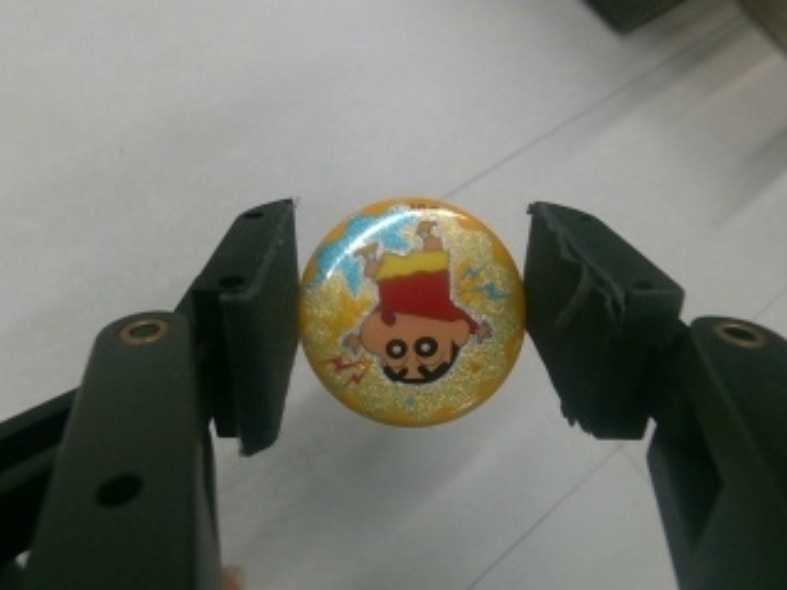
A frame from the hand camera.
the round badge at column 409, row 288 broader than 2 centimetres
Yes

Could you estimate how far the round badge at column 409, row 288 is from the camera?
3.6 inches

